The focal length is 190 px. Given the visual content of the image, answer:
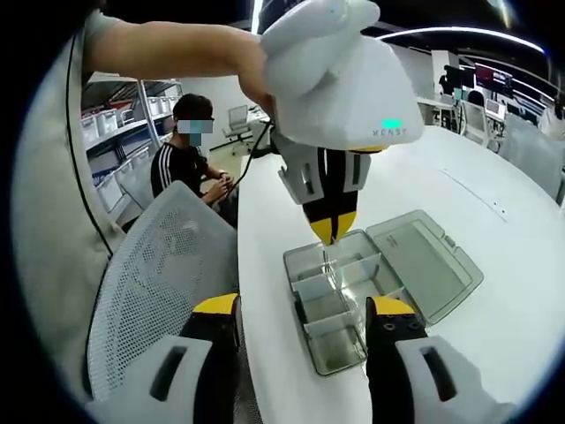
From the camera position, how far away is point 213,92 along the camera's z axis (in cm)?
300.6

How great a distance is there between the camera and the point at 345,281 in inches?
8.86

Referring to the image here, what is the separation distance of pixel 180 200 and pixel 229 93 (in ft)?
13.090

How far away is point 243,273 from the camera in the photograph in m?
0.284

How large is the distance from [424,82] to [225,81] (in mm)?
5121

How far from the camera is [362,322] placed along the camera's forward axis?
0.619ft

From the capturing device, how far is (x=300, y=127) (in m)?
0.073

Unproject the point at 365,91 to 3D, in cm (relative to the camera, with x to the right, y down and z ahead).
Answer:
(2.6, -4.6, 5.5)

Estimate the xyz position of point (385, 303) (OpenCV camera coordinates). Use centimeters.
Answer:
(5.1, 5.1, 9.0)

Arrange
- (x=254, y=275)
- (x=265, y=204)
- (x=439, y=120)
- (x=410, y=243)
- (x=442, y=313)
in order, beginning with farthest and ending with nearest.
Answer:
(x=439, y=120)
(x=265, y=204)
(x=254, y=275)
(x=410, y=243)
(x=442, y=313)

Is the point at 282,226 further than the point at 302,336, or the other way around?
the point at 282,226

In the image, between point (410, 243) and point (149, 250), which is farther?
point (410, 243)

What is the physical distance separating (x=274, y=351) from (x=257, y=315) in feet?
0.187

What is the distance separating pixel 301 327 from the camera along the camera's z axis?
0.201 metres

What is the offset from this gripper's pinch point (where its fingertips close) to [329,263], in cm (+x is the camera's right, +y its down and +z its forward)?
(3.9, 1.7, 14.1)

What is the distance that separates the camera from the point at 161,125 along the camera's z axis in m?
1.883

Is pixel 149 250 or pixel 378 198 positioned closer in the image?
pixel 149 250

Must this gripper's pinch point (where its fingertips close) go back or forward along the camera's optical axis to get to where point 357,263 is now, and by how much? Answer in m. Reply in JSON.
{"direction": "forward", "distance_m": 0.074}

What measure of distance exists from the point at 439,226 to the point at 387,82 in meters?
0.260

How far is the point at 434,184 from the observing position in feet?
1.242

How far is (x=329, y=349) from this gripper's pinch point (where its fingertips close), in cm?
11.1

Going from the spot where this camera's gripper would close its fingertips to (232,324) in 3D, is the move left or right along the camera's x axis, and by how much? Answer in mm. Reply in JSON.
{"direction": "left", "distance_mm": 42}

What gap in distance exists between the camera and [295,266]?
0.254m

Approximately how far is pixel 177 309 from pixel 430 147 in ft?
2.942

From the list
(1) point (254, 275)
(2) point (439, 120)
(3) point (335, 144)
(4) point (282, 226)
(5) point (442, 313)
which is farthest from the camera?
(2) point (439, 120)

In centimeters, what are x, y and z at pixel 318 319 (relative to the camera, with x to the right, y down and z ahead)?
(2.7, 13.0, 20.6)

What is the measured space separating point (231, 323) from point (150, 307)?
0.597 feet
